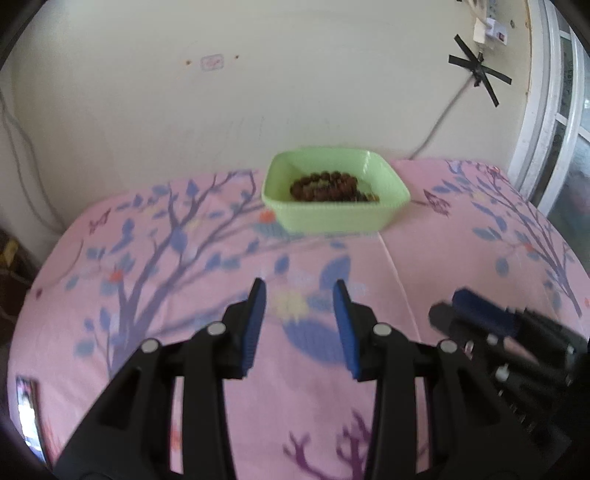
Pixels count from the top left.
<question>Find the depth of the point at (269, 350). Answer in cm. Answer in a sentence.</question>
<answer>It's 17.0 cm away.</answer>
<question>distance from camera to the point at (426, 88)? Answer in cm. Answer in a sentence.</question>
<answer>That's 30.4 cm.</answer>
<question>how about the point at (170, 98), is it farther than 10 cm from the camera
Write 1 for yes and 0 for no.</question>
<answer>1</answer>
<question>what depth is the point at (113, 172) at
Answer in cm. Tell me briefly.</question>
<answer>33.7 cm.</answer>
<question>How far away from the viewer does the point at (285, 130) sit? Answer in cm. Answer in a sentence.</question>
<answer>It's about 35.2 cm away.</answer>
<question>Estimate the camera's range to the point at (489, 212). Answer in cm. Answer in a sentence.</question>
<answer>Its depth is about 29.7 cm.</answer>
